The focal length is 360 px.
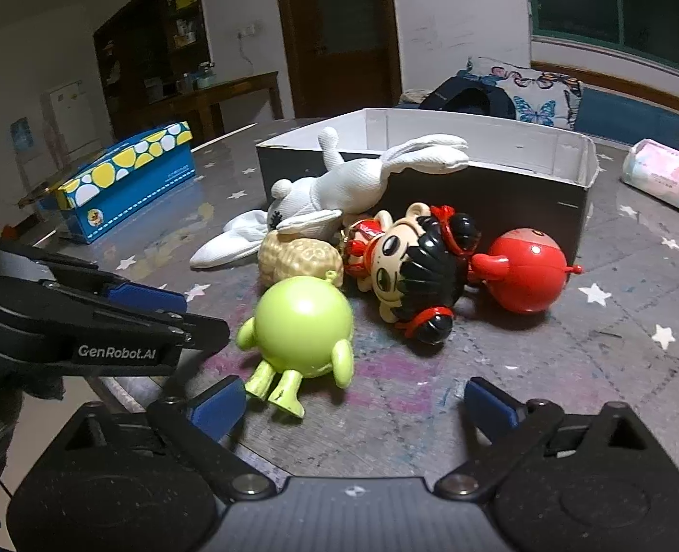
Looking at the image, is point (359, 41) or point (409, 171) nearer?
point (409, 171)

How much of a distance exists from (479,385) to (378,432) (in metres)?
0.053

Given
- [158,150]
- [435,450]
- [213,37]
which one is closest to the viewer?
[435,450]

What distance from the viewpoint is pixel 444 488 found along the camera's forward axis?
51mm

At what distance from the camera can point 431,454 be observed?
0.136 meters

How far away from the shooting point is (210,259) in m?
0.277

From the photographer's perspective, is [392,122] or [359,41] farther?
[359,41]

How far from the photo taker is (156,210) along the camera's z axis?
0.435 m

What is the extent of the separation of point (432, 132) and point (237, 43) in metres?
2.782

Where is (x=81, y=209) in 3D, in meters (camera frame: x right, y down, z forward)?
(-0.335, -0.091, 0.369)

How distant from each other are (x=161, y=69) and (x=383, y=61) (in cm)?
274.0

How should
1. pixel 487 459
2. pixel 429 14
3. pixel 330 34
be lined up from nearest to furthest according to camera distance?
1. pixel 487 459
2. pixel 429 14
3. pixel 330 34

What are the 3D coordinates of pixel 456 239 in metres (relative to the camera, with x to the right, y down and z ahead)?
(0.056, -0.018, 0.166)

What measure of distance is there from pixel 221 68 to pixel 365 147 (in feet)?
9.353

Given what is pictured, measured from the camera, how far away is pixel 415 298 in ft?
0.574

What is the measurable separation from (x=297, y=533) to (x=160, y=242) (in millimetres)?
365

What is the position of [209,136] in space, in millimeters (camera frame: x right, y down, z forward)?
(-824, -888, 2038)

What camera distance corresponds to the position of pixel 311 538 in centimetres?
4.1

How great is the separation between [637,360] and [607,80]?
2.321 m

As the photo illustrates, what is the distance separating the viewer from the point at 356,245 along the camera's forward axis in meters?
0.209

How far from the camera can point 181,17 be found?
2557mm

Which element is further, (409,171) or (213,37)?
(213,37)

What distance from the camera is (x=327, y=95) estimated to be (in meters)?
2.491
